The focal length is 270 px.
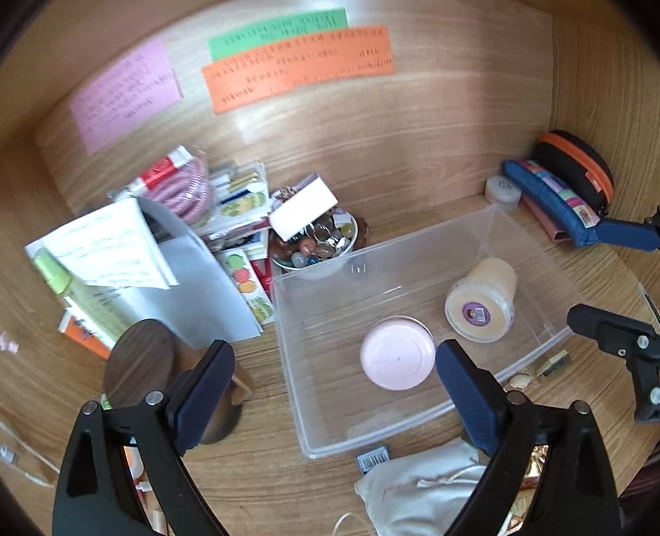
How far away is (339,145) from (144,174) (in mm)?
205

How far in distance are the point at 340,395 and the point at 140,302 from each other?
0.228 m

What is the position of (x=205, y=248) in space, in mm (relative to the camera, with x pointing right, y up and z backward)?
(-101, 16, -198)

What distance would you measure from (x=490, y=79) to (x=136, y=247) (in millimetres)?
437

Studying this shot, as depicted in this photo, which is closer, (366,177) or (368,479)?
(368,479)

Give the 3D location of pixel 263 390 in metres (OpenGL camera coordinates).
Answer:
(-0.066, -0.121, -0.236)

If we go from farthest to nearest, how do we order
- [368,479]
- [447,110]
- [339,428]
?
[447,110] > [339,428] > [368,479]

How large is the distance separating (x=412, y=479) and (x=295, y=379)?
0.112 m

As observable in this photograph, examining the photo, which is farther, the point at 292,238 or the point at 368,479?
the point at 292,238

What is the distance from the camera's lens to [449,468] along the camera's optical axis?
0.131 m

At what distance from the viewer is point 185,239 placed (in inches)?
7.49

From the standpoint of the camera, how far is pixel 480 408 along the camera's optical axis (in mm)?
65

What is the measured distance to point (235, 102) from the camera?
22.5 cm

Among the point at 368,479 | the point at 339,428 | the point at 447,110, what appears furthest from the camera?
the point at 447,110

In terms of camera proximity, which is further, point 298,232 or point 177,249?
point 298,232

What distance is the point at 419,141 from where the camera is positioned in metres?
0.299

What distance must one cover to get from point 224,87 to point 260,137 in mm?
73

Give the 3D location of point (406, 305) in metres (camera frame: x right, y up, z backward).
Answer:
(0.081, -0.040, -0.272)

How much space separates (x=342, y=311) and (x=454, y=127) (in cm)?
28.4

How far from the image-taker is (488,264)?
0.685ft

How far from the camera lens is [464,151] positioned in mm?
323

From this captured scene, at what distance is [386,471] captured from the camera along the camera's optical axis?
0.147 meters

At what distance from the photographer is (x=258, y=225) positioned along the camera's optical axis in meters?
0.229
